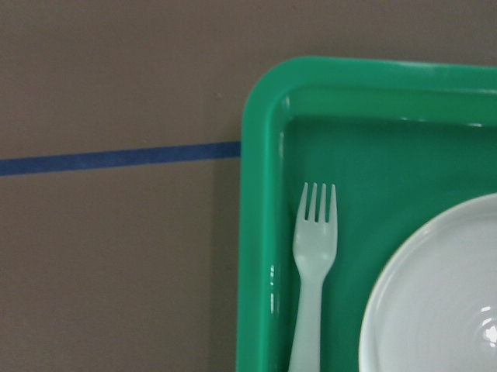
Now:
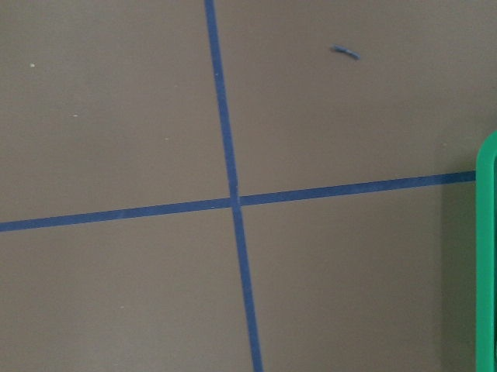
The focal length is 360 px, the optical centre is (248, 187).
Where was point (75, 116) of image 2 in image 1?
out of view
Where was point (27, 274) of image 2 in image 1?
out of view
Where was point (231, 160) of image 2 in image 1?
out of view
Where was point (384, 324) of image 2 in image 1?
out of view
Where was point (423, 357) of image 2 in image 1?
out of view
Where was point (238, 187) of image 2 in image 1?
out of view
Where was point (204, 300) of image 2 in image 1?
out of view
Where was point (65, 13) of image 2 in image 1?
out of view
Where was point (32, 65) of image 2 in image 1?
out of view
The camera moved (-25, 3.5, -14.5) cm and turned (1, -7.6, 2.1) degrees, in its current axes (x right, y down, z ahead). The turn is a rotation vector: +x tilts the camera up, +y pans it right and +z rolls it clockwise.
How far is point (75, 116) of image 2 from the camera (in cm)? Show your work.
Match in image 1: out of view, so can't triangulate
Estimated depth ~ 39.3 cm
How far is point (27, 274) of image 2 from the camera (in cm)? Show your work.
Match in image 1: out of view, so can't triangulate
Estimated depth ~ 40.3 cm
